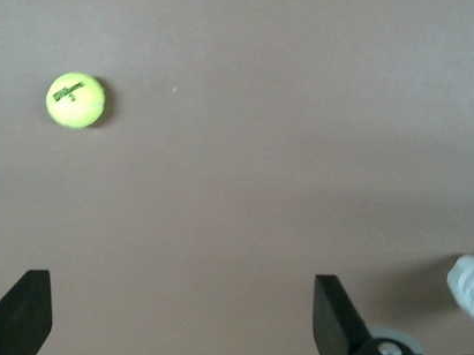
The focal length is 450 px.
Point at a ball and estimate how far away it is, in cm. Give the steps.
Position in the image: (75, 97)
Opposite edges: (46, 100), (104, 100)
Size in the image = 104 - 46 = 58 px
Actual size ≈ 6.9 cm
Depth = focal length · actual size / size in the image = 450 · 6.9 / 58 = 53.5 cm
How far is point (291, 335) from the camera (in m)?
0.611
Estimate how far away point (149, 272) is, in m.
0.613
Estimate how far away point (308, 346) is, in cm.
61.1
